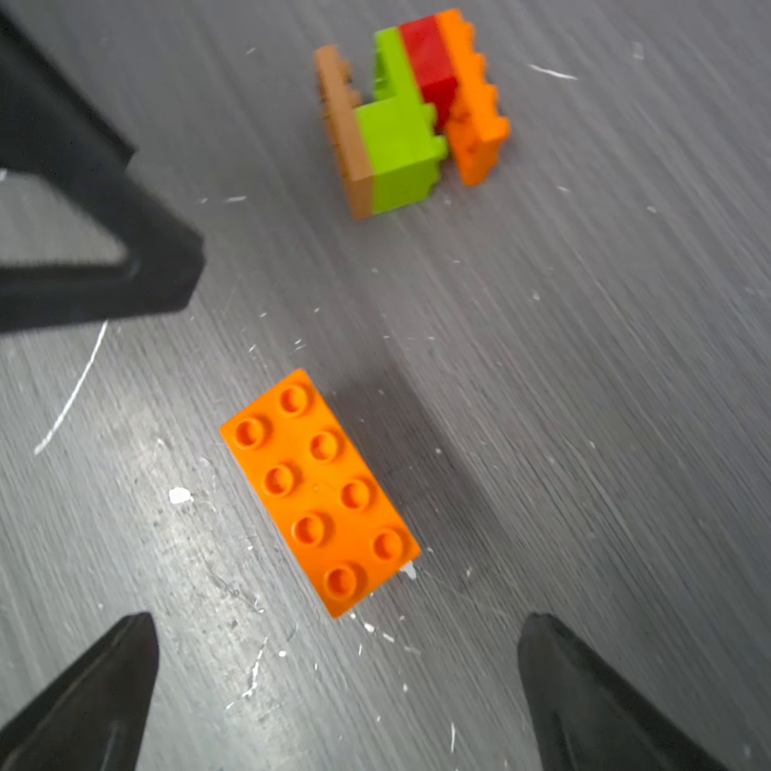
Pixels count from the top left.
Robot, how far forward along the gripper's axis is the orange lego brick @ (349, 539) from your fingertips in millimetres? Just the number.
28
